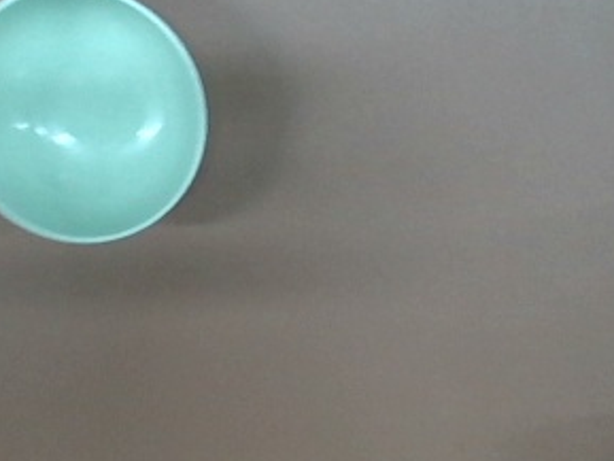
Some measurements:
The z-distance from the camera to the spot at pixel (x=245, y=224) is 49.5 centimeters.
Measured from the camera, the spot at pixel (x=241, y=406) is 52.9 centimeters away.
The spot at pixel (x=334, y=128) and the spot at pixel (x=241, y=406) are 19.0 centimeters apart.
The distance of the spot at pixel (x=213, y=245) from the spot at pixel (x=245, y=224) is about 2.4 centimeters.
